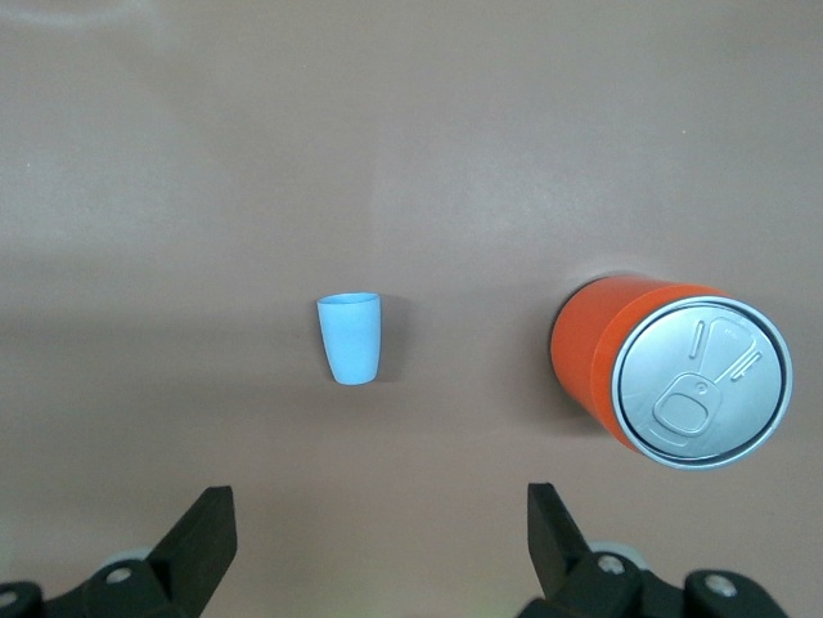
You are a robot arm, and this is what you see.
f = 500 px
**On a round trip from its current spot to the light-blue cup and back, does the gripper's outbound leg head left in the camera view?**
yes

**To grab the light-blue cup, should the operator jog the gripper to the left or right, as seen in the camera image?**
left

